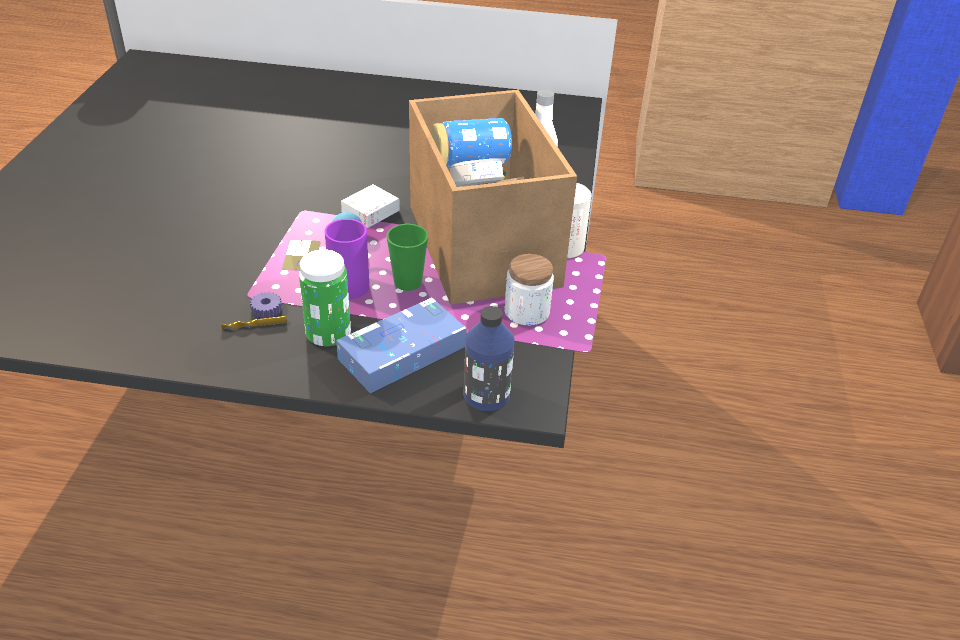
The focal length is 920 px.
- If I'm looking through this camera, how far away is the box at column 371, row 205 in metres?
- From the viewpoint of this photo, the box at column 371, row 205 is 1.68 m away.
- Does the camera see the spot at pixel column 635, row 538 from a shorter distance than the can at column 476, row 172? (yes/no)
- no
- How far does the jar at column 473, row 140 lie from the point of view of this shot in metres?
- From where the picture was taken, the jar at column 473, row 140 is about 1.55 m away.
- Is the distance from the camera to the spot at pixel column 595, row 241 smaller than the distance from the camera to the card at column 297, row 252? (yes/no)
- no
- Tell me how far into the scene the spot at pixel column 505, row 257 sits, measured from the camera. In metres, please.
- The camera is separated from the spot at pixel column 505, row 257 by 1.49 m.
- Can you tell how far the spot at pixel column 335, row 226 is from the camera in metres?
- The spot at pixel column 335, row 226 appears at a camera distance of 1.49 m.
